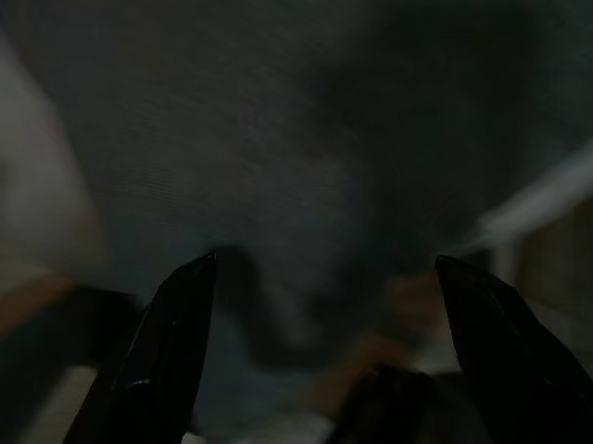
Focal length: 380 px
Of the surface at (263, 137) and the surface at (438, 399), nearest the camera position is the surface at (263, 137).
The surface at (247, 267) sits 4.5 inches from the camera.
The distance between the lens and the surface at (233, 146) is 4.2 inches.
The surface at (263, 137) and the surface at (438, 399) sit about 4.1 inches from each other.
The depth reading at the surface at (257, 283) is 4.6 inches.
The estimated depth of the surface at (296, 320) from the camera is 4.7 inches.
